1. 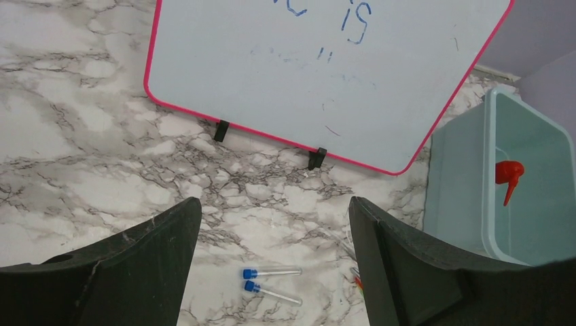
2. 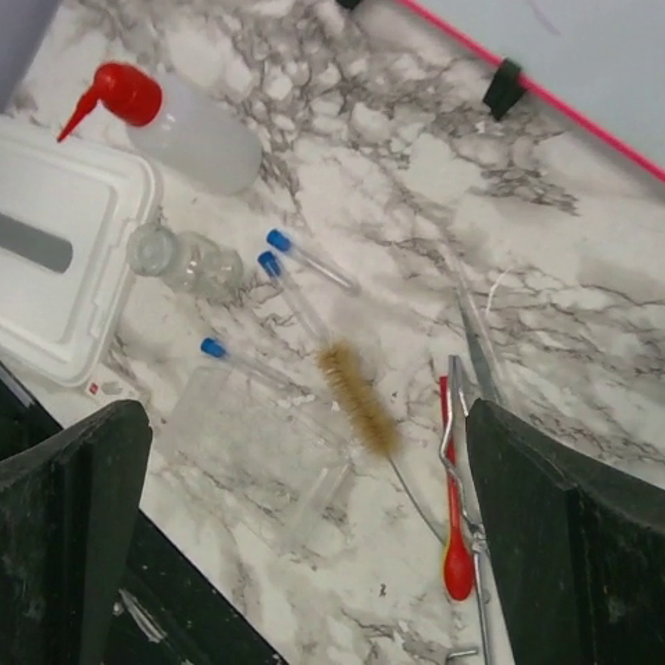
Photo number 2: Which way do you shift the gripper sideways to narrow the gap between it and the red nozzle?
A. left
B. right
A. left
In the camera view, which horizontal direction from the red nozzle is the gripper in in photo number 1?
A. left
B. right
A. left
